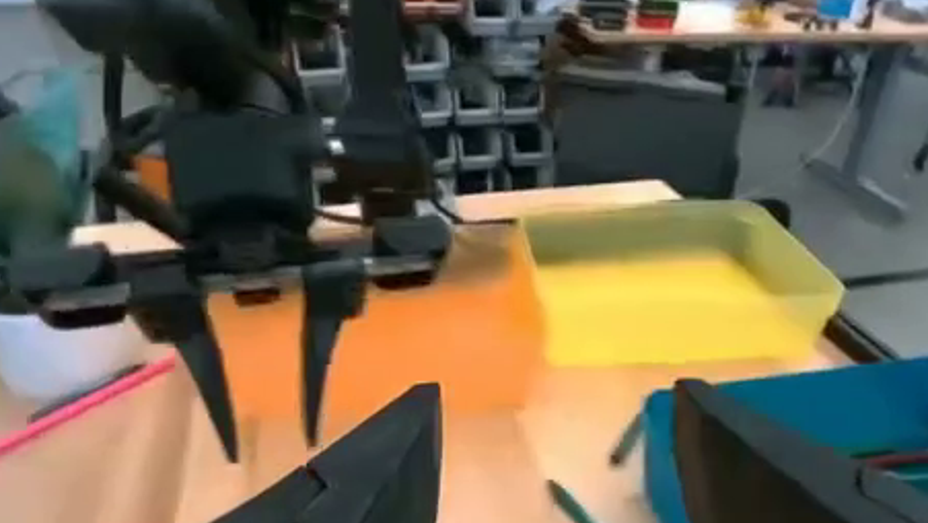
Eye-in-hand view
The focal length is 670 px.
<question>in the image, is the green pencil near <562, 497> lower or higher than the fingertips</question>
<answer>lower</answer>
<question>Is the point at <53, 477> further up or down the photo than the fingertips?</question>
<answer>down</answer>
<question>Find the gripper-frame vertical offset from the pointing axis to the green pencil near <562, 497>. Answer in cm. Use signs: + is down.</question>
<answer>22.0</answer>
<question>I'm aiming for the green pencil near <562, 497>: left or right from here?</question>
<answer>right</answer>
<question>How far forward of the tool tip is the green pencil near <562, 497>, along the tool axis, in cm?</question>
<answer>26.2</answer>
